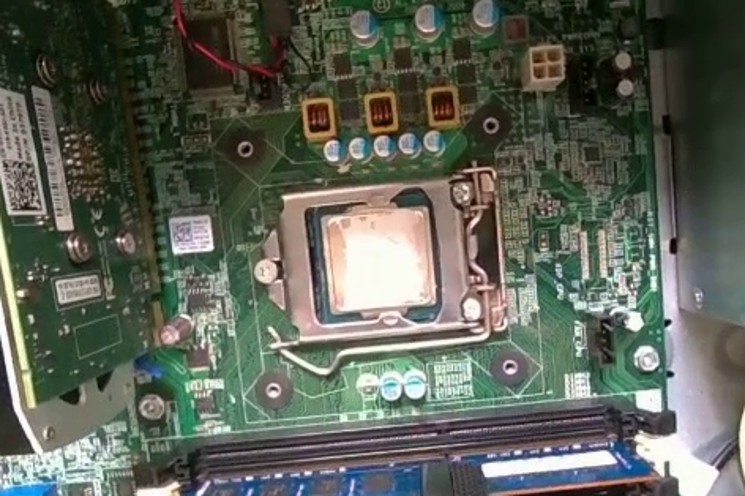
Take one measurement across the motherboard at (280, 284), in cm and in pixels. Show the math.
Physical span ≈ 17.7 cm
Edge pixels: (3, 284), (658, 284)
Span in the image = 658 − 3 = 655 px
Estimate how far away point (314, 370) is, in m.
0.196
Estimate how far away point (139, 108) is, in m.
0.189
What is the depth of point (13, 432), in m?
0.129
